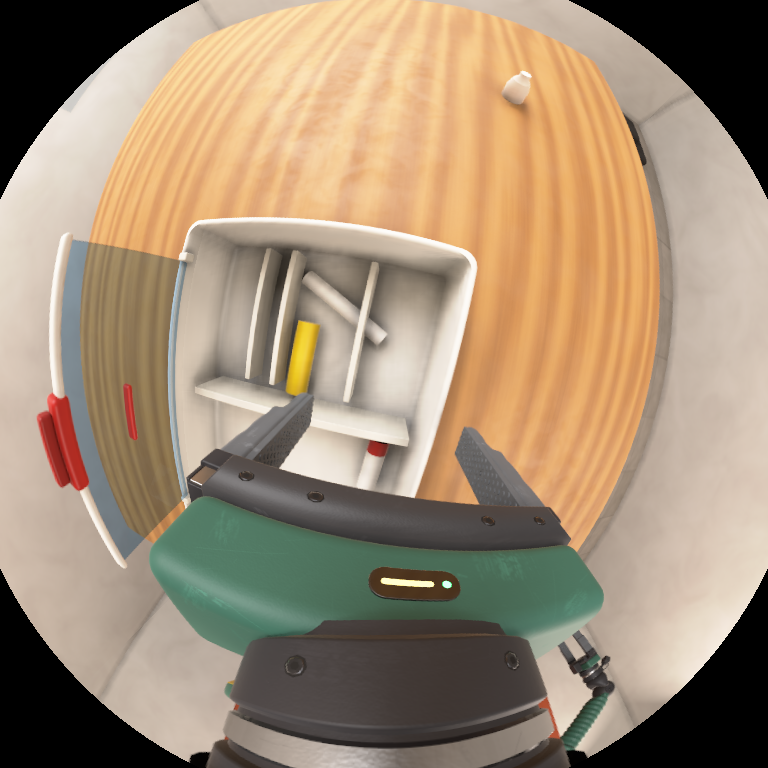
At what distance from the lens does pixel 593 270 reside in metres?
0.25

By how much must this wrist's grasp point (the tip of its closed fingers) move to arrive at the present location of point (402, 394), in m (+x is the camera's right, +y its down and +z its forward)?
(0.018, -0.019, 0.097)

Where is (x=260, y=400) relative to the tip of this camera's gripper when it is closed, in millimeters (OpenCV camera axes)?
(-126, -14, 53)

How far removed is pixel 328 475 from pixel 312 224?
0.28 m

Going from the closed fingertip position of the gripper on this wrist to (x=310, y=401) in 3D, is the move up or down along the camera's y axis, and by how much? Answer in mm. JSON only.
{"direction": "up", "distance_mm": 19}

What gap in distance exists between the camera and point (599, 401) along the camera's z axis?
29.0 centimetres

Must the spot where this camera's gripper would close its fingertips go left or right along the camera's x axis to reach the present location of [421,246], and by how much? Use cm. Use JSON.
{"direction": "right", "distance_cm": 2.6}

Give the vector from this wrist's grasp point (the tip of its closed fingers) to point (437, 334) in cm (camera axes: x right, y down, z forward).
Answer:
(5.0, -8.0, 6.3)

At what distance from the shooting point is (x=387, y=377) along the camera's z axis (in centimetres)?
27.6

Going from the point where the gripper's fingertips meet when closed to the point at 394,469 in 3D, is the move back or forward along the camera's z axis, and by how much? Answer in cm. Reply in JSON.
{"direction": "forward", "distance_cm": 11.8}

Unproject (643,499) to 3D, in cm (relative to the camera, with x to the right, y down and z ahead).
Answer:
(187.9, 83.6, 103.2)

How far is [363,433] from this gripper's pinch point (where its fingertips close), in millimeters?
53

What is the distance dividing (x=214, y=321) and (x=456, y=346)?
0.26 metres

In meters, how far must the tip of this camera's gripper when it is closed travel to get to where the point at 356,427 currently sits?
0.06

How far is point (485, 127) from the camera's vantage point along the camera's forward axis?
20.5 cm

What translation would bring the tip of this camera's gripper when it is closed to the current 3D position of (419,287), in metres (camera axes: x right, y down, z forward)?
(0.035, -0.132, 0.071)

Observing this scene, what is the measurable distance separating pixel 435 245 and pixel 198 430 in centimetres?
31.7

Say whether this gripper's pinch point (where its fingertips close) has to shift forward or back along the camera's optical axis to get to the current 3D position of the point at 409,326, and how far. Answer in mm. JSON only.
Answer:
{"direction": "forward", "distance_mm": 80}

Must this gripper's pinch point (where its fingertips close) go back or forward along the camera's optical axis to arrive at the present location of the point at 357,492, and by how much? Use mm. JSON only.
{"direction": "back", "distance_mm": 114}

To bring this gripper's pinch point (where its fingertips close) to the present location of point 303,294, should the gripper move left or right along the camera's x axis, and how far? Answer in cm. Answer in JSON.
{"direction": "left", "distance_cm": 8.9}
